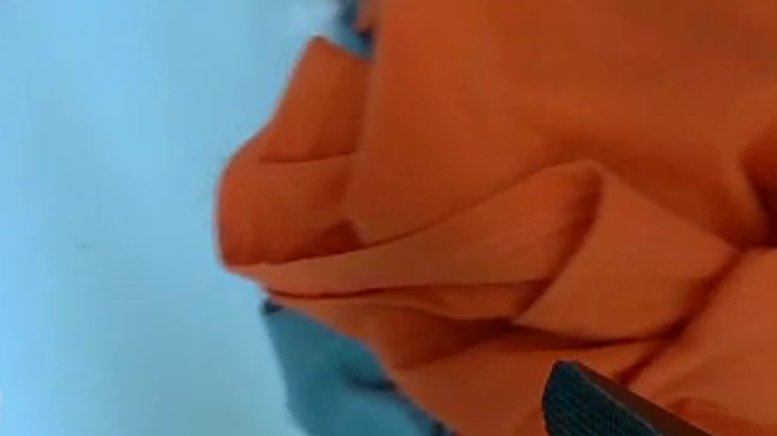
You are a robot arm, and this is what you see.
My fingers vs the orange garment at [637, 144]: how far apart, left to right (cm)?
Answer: right: 10 cm
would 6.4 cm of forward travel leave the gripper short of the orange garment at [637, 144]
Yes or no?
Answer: yes
